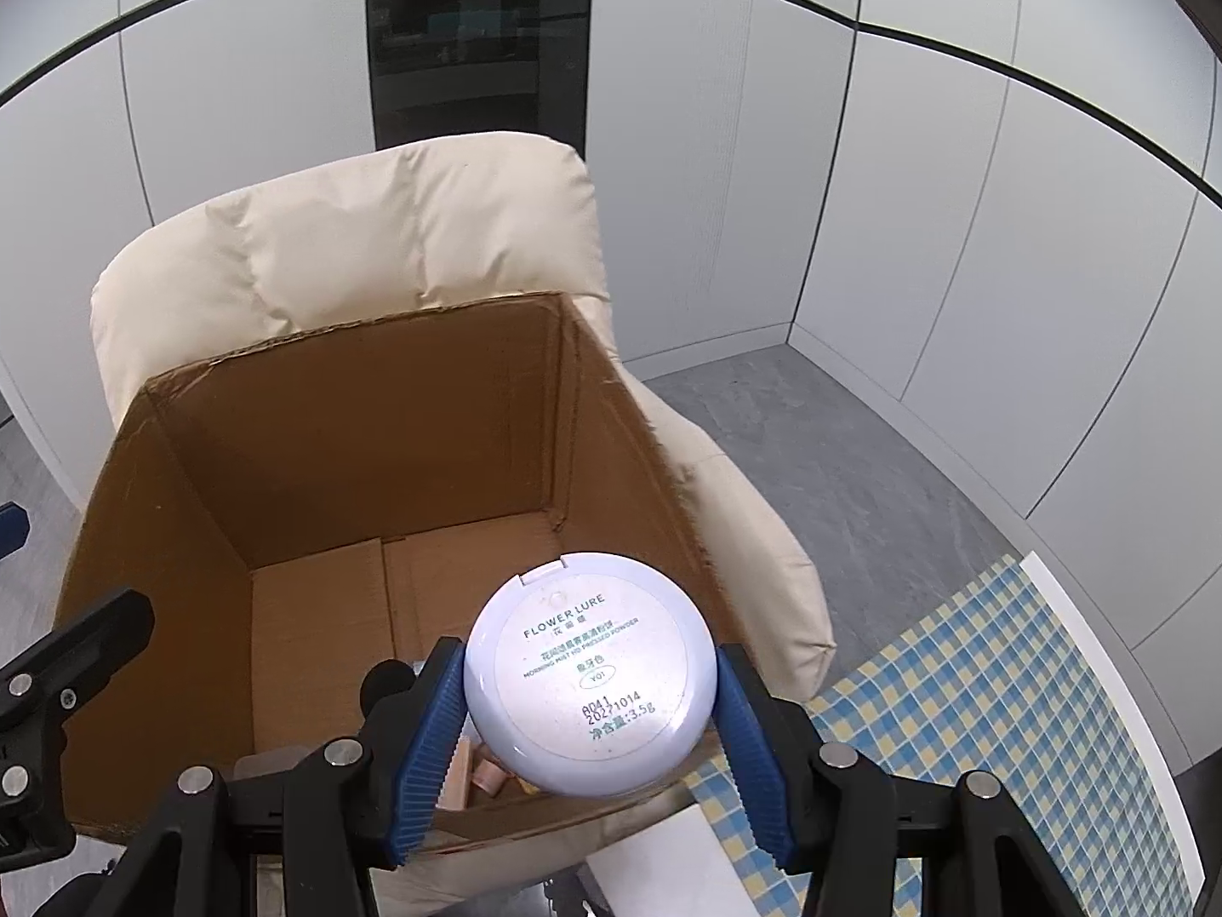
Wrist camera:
Operator: If this photo were cut into a left photo and a right photo, which one, left or right, would the blue-and-yellow checked cloth at (x=990, y=684) mostly be missing from?
1. right
2. left
Robot: 2. left
Operator: If I push the cardboard box at (x=318, y=504) from its right side, will it move away from the centre or toward the centre of the photo?
1. away from the centre
2. toward the centre
Robot: 1. away from the centre
